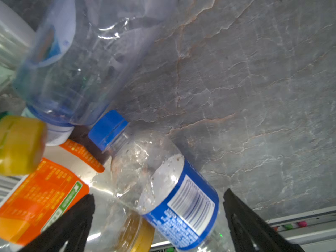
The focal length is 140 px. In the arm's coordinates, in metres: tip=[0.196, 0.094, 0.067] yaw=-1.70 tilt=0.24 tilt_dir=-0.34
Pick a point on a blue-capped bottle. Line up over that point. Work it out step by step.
Blue-capped bottle: pixel (164, 185)
Going straight down, the gripper lands at: (157, 193)
Offset right in the image ≈ 0.006 m
Offset up in the image ≈ 0.005 m
Image right, in the arm's axes = (cos(yaw), sin(yaw)) = (cos(-1.70), sin(-1.70)) = (-0.129, -0.992)
Image up, in the arm's axes = (-sin(yaw), cos(yaw)) = (0.992, -0.129)
Move = offset right · image right + offset up · image up = 0.006 · (-0.129, -0.992) + 0.005 · (0.992, -0.129) = (0.004, -0.007) m
Goal = tip + move = (0.196, 0.094) + (0.004, -0.007) = (0.200, 0.087) m
Length of the move = √(0.004² + (-0.007)²) = 0.008 m
Lined up to begin with (within 0.02 m)? 0.008 < 0.02, so yes
